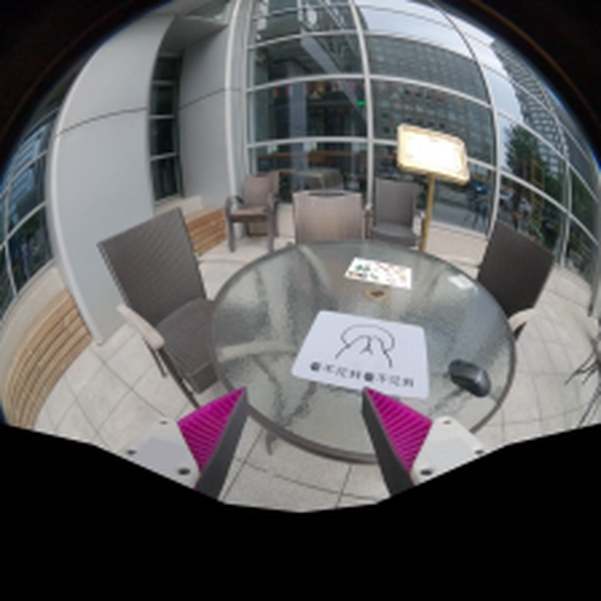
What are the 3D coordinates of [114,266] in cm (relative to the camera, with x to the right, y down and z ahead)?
(-92.7, -16.2, 87.3)

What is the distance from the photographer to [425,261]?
838mm

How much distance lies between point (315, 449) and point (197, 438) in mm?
290

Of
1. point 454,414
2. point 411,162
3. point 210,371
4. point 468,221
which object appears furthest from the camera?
point 468,221

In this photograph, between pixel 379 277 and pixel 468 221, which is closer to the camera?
pixel 379 277

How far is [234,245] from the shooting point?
3.013m

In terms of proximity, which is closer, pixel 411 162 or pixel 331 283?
pixel 331 283

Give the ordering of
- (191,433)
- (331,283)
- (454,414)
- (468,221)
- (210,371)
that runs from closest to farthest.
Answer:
(191,433) < (454,414) < (331,283) < (210,371) < (468,221)

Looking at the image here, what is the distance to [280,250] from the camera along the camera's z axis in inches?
37.12

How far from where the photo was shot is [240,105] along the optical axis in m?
2.471

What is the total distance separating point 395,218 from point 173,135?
4.289 m

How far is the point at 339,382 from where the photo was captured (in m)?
0.414

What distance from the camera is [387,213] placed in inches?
99.81

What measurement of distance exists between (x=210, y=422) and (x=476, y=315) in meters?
0.719

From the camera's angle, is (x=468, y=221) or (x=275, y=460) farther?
(x=468, y=221)

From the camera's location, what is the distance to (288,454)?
3.082 ft

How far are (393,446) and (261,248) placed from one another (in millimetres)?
3128

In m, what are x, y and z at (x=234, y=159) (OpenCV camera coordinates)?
(-0.959, -2.026, 2.860)

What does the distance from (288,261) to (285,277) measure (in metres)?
0.121

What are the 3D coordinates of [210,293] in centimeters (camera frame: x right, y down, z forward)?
(-88.1, -5.8, 217.4)

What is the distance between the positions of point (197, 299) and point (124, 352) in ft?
3.215

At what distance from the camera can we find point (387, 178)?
2496mm

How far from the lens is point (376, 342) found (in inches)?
19.44
